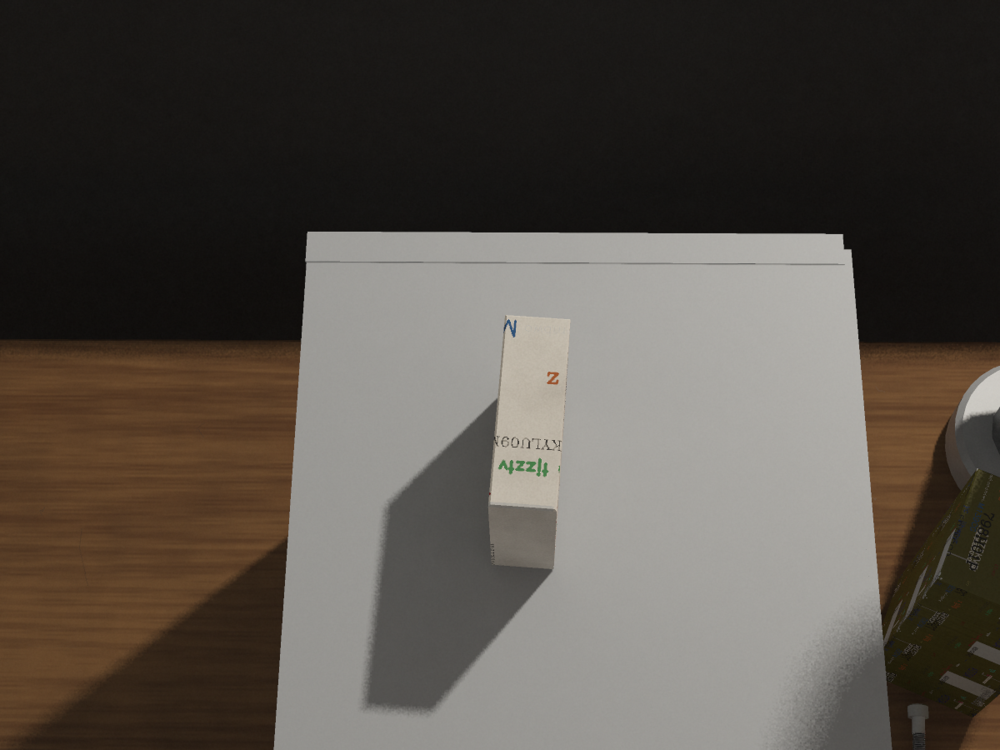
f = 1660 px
How much does the box seen at (528,442) measure along its longest side?
[1] 109 mm
[2] 197 mm
Answer: 1
I'm curious how wide the box seen at (528,442) is.
[1] 27 mm
[2] 57 mm
Answer: 1
Between the bolt and the box seen at (528,442), which is at greater depth?
[1] the bolt
[2] the box
Answer: 1
